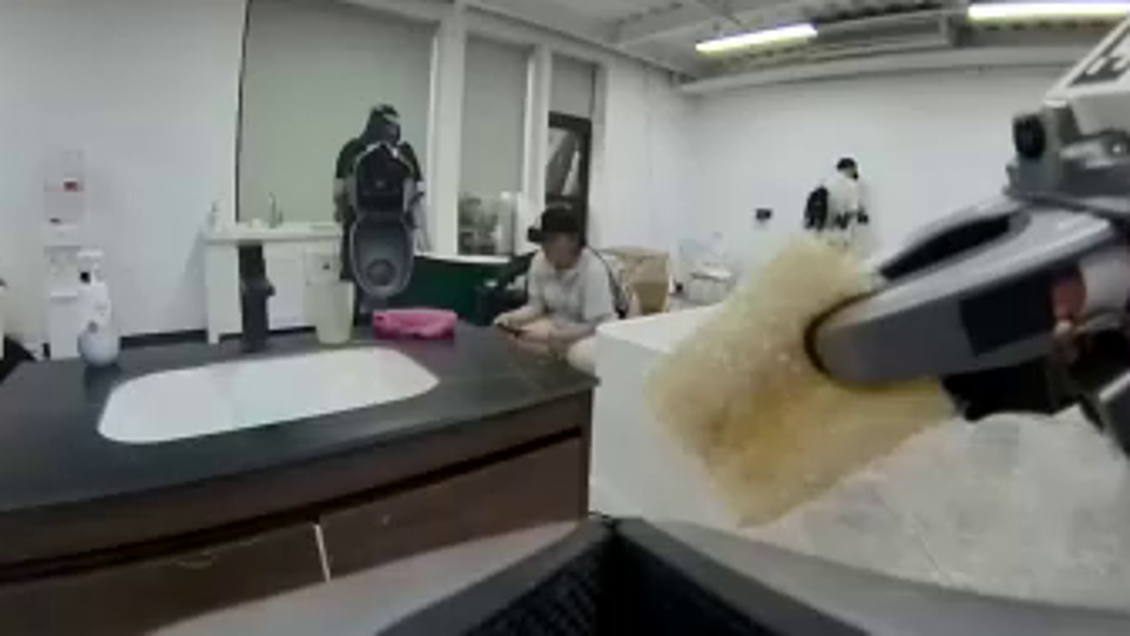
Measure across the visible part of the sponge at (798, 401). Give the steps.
Actual size ≈ 7.2 cm
Opposite edges: (734, 294), (843, 476)
Apparent size = sqrt((843 - 734)^2 + (476 - 294)^2) = 212 px
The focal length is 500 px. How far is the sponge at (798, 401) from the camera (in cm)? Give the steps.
Distance from the camera = focal length * actual size / apparent size = 500 * 7.2 / 212 = 17.0 cm
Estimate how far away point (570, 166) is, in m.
5.143
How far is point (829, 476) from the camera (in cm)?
15.3
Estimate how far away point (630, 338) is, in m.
1.729
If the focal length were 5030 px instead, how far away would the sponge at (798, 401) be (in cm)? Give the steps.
Distance from the camera = focal length * actual size / apparent size = 5030 * 7.2 / 212 = 170.8 cm
